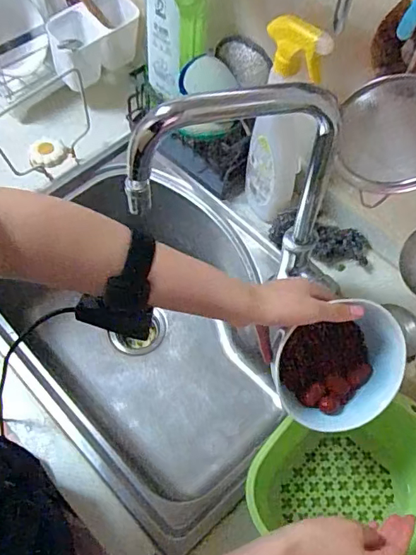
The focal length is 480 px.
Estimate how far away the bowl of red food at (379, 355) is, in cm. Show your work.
Endpoints: (271, 364), (406, 364)
True size ≈ 14.4 cm
Size in the image = 406 - 271 = 135 px
Distance from the camera = focal length × true size / size in the image = 480 × 14.4 / 135 = 51.2 cm
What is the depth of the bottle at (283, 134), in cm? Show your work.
Endpoints: (299, 18), (270, 223)
True size ≈ 28.2 cm
Size in the image = √((299 - 270)² + (223 - 18)²) = 207 px
Distance from the camera = focal length × true size / size in the image = 480 × 28.2 / 207 = 65.4 cm
